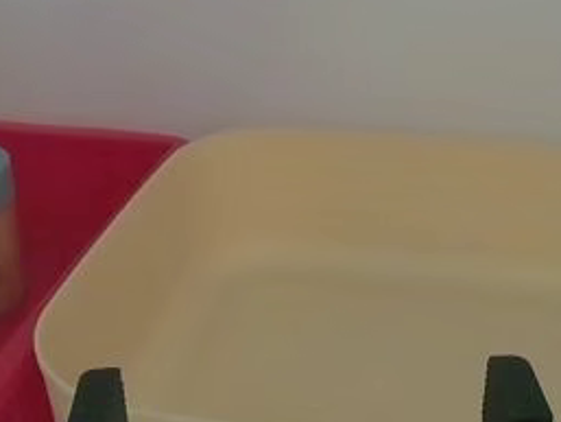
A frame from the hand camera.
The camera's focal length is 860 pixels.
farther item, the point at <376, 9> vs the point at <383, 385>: point at <376, 9>
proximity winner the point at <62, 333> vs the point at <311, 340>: point at <62, 333>
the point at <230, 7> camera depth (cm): 51.4
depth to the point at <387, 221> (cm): 48.7
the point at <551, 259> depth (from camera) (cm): 47.3
